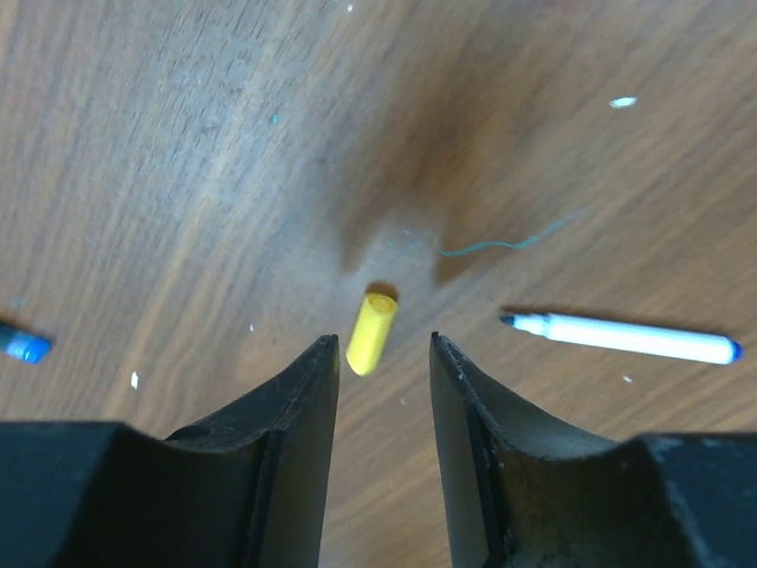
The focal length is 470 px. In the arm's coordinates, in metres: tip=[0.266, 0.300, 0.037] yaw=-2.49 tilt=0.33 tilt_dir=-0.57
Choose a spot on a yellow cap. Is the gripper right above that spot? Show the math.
Yellow cap: at (380, 308)
Going straight down, the gripper lands at: (390, 311)
Gap right in the image ≈ -0.003 m
Gap up in the image ≈ 0.001 m
Image right, in the arm's axes = (cos(yaw), sin(yaw)) = (cos(-2.49), sin(-2.49)) = (-0.795, -0.606)
Image up, in the arm's axes = (-sin(yaw), cos(yaw)) = (0.606, -0.795)
Move = gap right × image right + gap up × image up = -0.003 × (-0.795, -0.606) + 0.001 × (0.606, -0.795) = (0.003, 0.001) m
New position = tip + move = (0.266, 0.300) + (0.003, 0.001) = (0.269, 0.301) m
Length of the move = √(0.003² + 0.001²) = 0.003 m
Lined up (within 0.02 m)? 0.003 < 0.02, so yes
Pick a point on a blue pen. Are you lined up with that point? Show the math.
Blue pen: at (27, 348)
Going straight down, the gripper lands at: (390, 311)
Gap right in the image ≈ -0.146 m
Gap up in the image ≈ -0.025 m
Image right, in the arm's axes = (cos(yaw), sin(yaw)) = (cos(-2.49), sin(-2.49)) = (-0.795, -0.606)
Image up, in the arm's axes = (-sin(yaw), cos(yaw)) = (0.606, -0.795)
Move = gap right × image right + gap up × image up = -0.146 × (-0.795, -0.606) + (-0.025) × (0.606, -0.795) = (0.101, 0.108) m
New position = tip + move = (0.266, 0.300) + (0.101, 0.108) = (0.367, 0.408) m
Length of the move = √(0.101² + 0.108²) = 0.148 m
Lined up (within 0.02 m)? 0.148 ≥ 0.02, so no
